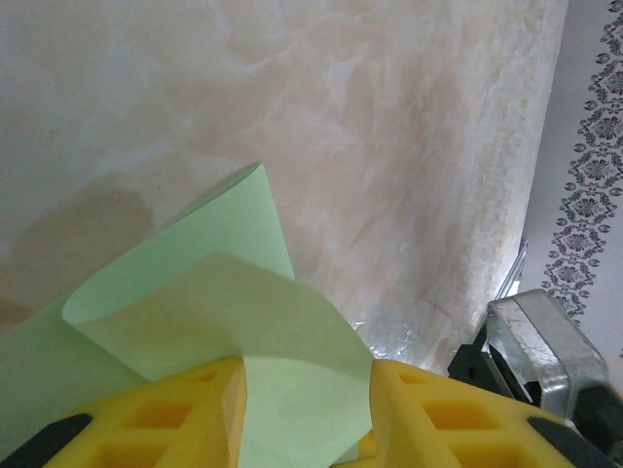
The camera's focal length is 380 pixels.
* **far object pixel x=504, y=368 vs the paper near x=220, y=292:** pixel x=504, y=368
* **far object pixel x=343, y=200 vs pixel x=97, y=58:** pixel x=343, y=200
* **depth at pixel x=274, y=333:** 103 mm
* **pixel x=326, y=338 depth value:** 117 mm
* **pixel x=267, y=95 range from camera:** 101 mm
